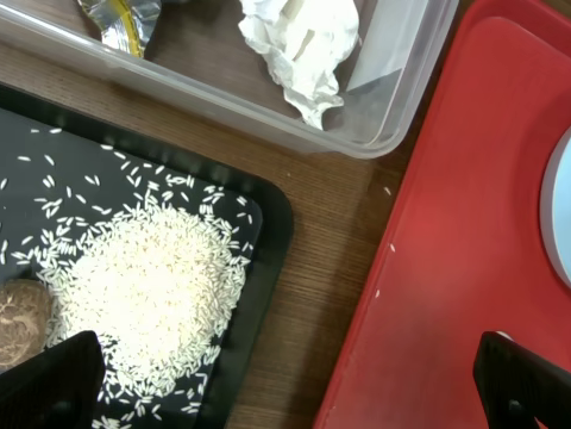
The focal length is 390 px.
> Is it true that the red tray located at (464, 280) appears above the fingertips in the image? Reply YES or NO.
YES.
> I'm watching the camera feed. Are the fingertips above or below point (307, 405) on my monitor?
The fingertips appear above point (307, 405) in the frame.
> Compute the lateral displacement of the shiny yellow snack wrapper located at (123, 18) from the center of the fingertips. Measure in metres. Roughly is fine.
I'd say 0.09 meters left.
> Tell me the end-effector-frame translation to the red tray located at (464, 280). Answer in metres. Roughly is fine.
You'd move 0.13 meters right, 0.10 meters down and 0.17 meters forward.
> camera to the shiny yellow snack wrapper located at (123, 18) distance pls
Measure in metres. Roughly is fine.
0.21 meters from the camera.
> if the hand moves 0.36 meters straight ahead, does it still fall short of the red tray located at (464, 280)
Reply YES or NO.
NO
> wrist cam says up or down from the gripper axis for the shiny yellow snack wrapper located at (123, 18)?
In the picture, up.
